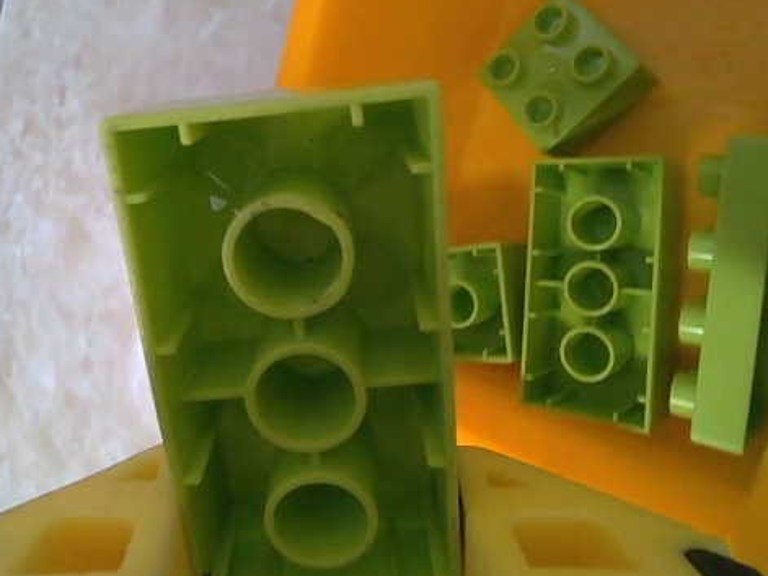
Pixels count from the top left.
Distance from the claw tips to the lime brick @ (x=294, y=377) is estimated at 2 cm.
